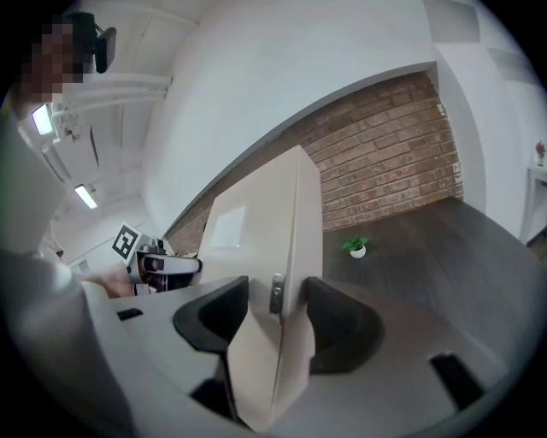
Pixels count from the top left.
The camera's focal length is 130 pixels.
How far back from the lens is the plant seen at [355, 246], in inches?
The depth of the plant seen at [355, 246] is 17.1 in.
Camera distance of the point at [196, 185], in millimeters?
Along the camera's viewing axis, the point at [196, 185] is 1075 mm out.
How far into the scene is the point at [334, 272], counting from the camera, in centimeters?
The depth of the point at [334, 272] is 45.0 cm.
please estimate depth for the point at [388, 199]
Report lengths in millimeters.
Looking through the camera, the point at [388, 199] is about 556 mm away.
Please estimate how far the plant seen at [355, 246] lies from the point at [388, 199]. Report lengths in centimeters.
As the crow flies, the plant seen at [355, 246] to the point at [388, 199] is 37.4 cm.
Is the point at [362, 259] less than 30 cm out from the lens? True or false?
False.
